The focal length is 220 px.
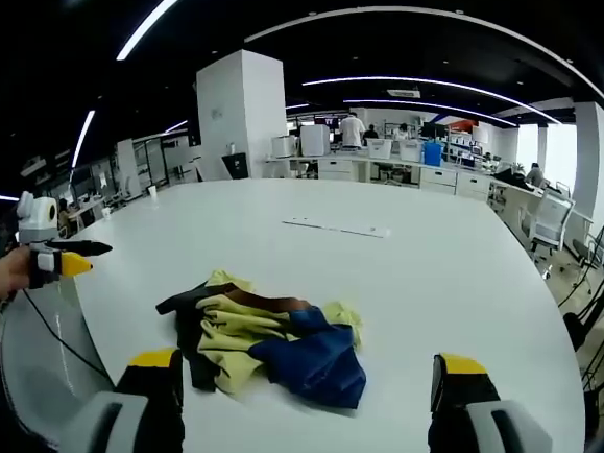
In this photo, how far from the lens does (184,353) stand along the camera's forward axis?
23.2 centimetres

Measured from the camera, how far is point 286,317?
241mm

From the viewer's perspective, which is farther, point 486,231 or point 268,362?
point 486,231

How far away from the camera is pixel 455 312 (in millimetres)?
257

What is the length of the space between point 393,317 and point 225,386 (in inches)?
9.42

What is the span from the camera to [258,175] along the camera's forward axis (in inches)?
117.71

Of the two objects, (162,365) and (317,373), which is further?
(317,373)

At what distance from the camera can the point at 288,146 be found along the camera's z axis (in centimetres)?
268.9

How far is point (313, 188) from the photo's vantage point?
1.005 metres

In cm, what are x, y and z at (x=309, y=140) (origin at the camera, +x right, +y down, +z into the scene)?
(8.4, -103.0, 248.0)

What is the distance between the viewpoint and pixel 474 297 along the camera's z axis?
0.274 meters

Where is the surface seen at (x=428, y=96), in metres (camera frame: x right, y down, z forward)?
(3.377, -3.675, 4.518)

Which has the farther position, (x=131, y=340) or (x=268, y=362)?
(x=131, y=340)

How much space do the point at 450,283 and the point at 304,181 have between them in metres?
0.952

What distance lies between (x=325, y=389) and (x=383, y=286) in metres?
0.212

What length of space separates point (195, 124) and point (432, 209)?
3.703 meters

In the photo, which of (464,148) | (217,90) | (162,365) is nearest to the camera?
(162,365)

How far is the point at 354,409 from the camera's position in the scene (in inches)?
6.24

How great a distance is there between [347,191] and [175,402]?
36.19 inches

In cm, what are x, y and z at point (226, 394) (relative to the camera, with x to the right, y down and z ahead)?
(-8.6, 18.4, 18.2)

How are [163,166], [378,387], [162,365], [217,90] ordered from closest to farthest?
[162,365] → [378,387] → [217,90] → [163,166]

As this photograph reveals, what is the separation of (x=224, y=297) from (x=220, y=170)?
200.8cm

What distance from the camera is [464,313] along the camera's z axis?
249 millimetres
